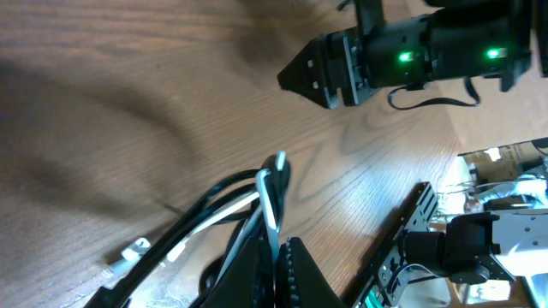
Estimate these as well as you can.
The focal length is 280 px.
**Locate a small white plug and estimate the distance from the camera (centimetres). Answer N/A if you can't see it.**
(131, 251), 23.5 centimetres

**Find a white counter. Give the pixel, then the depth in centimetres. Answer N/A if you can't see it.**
N/A

